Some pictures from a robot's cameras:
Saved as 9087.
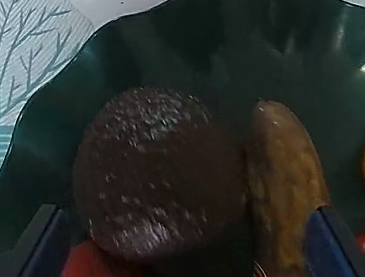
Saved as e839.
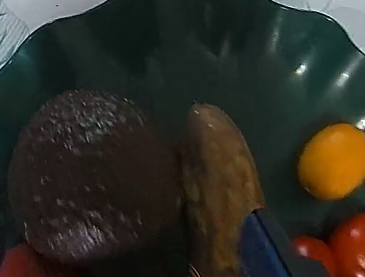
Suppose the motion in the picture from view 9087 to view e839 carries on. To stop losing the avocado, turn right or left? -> left
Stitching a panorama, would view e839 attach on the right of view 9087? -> yes
